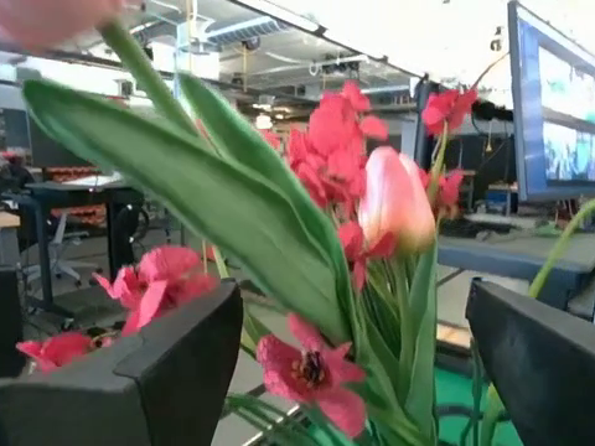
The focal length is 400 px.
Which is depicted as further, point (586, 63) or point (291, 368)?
point (586, 63)

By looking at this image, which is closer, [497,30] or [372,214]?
[372,214]

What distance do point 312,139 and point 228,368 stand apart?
11.2 cm

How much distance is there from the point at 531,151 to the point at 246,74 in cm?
513.8

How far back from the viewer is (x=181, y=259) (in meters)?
0.143

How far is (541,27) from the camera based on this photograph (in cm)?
87.3

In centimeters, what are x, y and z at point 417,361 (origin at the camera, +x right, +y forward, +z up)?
(4.7, 15.5, -5.4)

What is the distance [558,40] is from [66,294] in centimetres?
334.1

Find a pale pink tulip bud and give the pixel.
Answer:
(394,200)

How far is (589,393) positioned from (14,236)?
2949 millimetres

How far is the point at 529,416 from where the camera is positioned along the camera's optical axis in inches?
3.07

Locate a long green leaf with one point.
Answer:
(210,186)

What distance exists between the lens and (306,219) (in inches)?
3.67

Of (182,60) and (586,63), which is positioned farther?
(182,60)

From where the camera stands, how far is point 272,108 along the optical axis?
212.25 inches

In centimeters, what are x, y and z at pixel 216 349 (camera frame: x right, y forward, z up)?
(-1.7, 8.6, -2.7)

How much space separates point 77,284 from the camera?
3.298m

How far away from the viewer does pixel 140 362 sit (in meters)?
0.064

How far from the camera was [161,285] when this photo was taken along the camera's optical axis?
0.438 feet
